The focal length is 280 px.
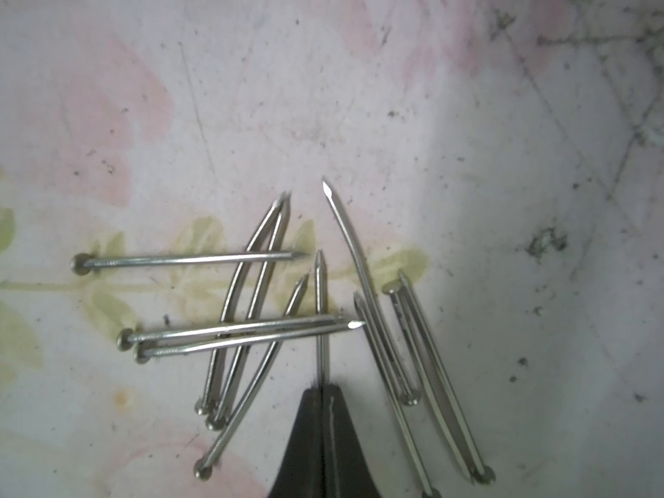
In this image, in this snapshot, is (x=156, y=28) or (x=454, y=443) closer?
(x=156, y=28)

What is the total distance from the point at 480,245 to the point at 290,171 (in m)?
0.07

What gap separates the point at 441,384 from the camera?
100mm

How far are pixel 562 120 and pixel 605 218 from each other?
0.109 feet

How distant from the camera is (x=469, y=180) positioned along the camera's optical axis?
0.302 feet

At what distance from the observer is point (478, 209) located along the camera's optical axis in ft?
0.31

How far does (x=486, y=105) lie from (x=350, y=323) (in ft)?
0.26

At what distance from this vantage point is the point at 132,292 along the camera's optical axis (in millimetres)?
92

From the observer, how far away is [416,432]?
0.10 metres

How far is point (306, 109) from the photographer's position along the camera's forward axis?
0.09 metres

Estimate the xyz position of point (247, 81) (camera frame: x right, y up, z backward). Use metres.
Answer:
(-0.027, 0.049, -0.085)

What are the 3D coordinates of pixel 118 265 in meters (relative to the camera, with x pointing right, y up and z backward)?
(-0.071, -0.005, -0.089)

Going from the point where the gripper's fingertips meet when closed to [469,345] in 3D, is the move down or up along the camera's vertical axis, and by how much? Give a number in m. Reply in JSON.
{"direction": "up", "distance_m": 0.018}

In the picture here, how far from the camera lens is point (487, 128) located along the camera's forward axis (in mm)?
90

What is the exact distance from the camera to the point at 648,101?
0.09 metres

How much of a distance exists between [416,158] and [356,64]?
33 millimetres

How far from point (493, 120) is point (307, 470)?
10.4cm

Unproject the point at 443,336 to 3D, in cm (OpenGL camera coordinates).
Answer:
(3.8, -2.8, -9.8)

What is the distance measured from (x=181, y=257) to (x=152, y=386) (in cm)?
4.5

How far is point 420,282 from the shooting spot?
96mm

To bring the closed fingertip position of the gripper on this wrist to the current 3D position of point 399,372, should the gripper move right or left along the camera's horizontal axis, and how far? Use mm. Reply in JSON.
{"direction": "right", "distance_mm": 27}

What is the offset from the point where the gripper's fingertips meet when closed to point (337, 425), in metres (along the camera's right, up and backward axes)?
(0.006, 0.005, 0.021)

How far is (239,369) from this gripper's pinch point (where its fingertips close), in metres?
0.03
